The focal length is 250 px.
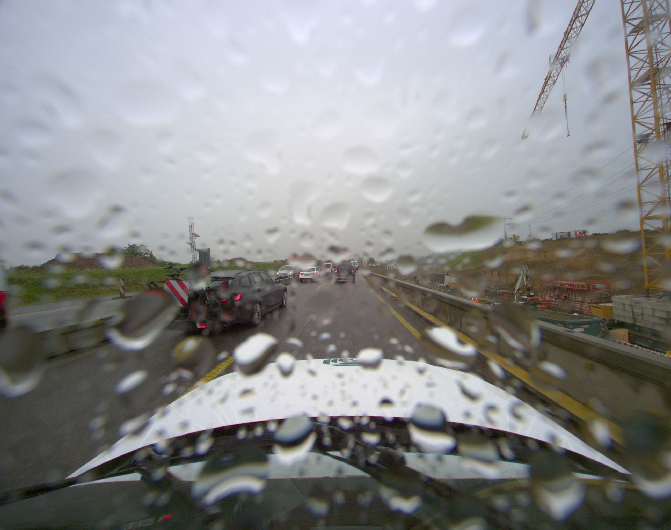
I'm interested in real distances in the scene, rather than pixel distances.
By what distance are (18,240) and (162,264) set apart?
296 centimetres

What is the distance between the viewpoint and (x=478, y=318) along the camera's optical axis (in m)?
3.91

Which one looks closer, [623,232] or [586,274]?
[586,274]

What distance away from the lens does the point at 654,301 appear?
17131 millimetres

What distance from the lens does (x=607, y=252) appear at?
5796 centimetres

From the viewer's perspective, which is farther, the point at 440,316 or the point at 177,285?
the point at 440,316

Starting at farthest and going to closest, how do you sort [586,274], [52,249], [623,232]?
[623,232]
[586,274]
[52,249]

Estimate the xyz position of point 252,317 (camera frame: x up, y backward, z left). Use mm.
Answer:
(-1128, -5327, 1856)

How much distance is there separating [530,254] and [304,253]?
267 feet

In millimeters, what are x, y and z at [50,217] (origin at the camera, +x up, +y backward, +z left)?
(948, -5284, 6099)

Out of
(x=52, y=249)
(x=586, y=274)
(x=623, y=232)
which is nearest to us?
(x=52, y=249)

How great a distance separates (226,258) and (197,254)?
1.64 ft

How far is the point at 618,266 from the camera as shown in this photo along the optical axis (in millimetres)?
53440

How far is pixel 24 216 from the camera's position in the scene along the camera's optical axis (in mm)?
4837

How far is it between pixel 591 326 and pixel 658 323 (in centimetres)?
484

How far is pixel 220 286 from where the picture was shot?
194 inches

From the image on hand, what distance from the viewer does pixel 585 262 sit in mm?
59130

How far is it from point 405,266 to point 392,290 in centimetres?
336

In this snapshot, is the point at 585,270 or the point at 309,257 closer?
the point at 309,257

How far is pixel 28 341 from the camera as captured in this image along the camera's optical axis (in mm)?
4172

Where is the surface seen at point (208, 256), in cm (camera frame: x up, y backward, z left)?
(14, -482, 254)

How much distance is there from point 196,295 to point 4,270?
3.47 meters

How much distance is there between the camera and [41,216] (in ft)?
17.0
